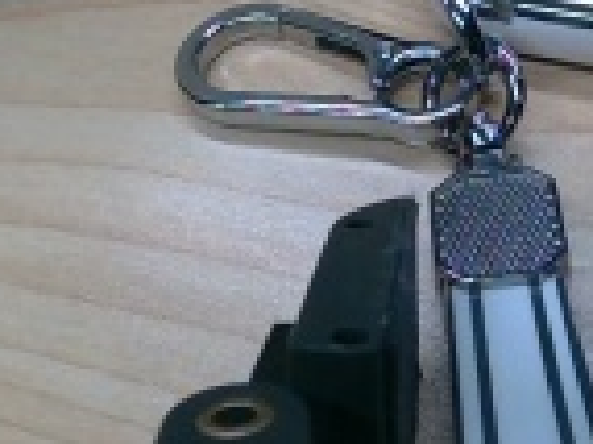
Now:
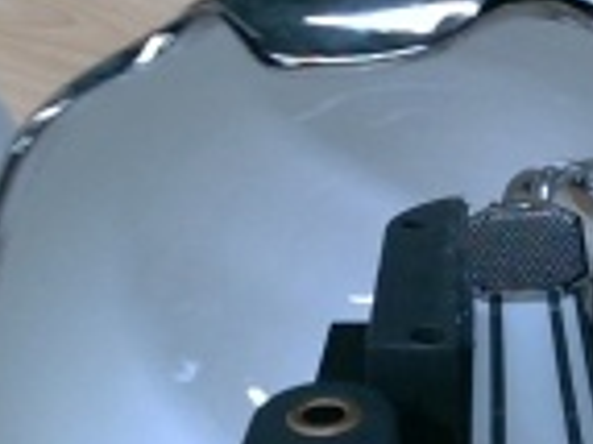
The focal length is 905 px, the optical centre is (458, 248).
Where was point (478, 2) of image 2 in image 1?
out of view
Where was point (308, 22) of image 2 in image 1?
out of view
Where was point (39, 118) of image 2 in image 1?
out of view
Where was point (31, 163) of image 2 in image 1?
out of view
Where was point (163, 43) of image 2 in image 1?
out of view
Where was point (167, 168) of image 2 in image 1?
out of view
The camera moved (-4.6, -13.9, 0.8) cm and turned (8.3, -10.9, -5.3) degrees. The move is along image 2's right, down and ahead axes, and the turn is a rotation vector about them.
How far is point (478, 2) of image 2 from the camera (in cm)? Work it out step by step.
Same point in image 1: out of view, so can't triangulate
Estimated depth ≈ 12.6 cm
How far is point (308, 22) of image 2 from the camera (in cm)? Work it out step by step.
Same point in image 1: out of view, so can't triangulate
Estimated depth ≈ 12.8 cm
